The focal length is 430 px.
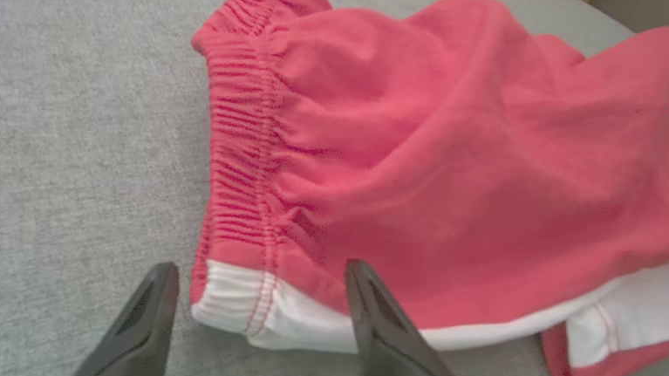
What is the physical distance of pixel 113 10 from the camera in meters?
0.179

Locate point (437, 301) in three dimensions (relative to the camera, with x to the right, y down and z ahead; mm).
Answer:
(30, 34, 131)

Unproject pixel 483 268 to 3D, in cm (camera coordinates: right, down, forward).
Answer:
(4.5, 2.5, 13.7)

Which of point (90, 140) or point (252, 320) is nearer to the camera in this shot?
point (252, 320)

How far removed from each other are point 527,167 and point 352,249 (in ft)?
0.184

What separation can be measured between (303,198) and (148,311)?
0.051 m

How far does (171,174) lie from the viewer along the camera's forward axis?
13.2 centimetres

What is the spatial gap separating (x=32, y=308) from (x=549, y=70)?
18.2 cm

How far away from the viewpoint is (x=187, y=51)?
0.177m

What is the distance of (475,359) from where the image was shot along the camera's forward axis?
14.0 cm

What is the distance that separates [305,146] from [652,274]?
0.142 meters

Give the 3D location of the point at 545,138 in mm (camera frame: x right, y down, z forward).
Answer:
(66, -15, 150)

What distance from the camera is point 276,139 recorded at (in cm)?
12.2

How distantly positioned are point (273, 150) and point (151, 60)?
0.267 feet

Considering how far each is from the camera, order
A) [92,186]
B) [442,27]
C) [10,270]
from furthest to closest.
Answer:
1. [442,27]
2. [92,186]
3. [10,270]

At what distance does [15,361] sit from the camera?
0.083m

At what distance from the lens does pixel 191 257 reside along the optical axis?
117 mm

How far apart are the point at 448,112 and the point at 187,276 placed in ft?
0.283

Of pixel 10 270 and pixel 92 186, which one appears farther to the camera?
pixel 92 186

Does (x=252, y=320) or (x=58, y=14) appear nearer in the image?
(x=252, y=320)

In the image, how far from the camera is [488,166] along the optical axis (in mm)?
130

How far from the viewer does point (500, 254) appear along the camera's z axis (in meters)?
0.139

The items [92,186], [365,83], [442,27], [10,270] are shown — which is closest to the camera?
[10,270]
